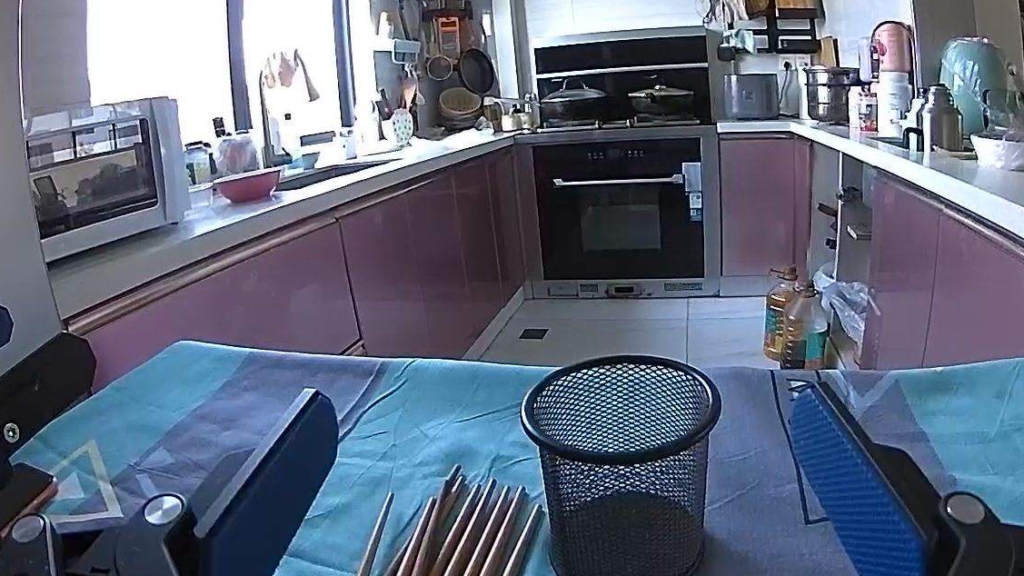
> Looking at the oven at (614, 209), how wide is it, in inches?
32.1 in
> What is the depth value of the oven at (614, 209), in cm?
248.0 cm
